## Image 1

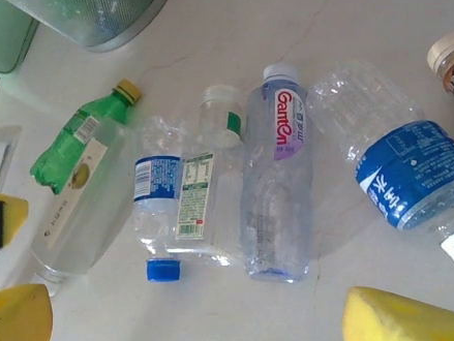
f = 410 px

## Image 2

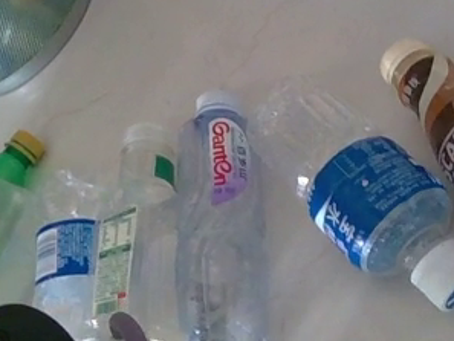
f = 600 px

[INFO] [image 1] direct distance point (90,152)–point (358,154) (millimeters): 274
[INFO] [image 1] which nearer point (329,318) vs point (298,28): point (329,318)
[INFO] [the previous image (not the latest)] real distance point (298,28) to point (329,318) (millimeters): 274
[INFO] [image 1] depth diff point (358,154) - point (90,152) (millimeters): -140
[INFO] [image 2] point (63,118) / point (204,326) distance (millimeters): 300
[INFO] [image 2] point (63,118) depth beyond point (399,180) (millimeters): 259
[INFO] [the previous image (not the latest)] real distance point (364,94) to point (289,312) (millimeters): 174
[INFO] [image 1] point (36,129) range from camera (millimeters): 607
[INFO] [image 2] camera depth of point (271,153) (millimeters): 365
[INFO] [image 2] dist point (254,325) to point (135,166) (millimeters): 146
